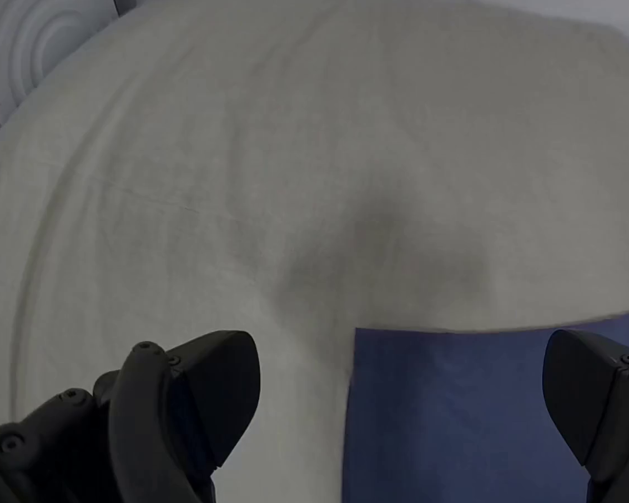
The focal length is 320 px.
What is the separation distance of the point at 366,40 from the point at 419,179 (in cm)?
29.0

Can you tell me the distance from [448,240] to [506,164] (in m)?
0.11

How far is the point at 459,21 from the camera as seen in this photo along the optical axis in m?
0.43

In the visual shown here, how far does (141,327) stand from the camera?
23.9 centimetres

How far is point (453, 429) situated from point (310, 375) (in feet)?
0.33

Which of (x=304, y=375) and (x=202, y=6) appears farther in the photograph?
(x=202, y=6)

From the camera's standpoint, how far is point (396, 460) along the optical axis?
174 mm

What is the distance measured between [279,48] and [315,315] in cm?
39.2

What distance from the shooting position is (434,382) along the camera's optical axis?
0.19 metres

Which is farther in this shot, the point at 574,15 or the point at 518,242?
the point at 574,15

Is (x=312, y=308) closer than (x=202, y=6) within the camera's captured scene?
Yes

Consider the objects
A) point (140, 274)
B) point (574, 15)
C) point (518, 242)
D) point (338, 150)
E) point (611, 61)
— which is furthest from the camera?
point (574, 15)

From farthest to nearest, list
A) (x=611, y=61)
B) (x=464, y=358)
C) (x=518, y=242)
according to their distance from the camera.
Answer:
(x=611, y=61) → (x=518, y=242) → (x=464, y=358)

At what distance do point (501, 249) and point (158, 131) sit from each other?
15.31 inches

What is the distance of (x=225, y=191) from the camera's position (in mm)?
286

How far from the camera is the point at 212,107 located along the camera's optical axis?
0.35m

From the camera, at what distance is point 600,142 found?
25.1 cm

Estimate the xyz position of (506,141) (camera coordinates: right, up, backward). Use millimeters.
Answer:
(198, 112, -271)

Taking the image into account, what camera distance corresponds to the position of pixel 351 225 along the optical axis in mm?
253

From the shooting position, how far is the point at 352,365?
0.21 m

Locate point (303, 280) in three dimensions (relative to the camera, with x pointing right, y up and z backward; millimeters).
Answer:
(-9, -22, -239)

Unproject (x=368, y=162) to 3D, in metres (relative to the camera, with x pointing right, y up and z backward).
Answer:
(0.048, 0.081, -0.279)

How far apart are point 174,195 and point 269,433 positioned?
8.69 inches
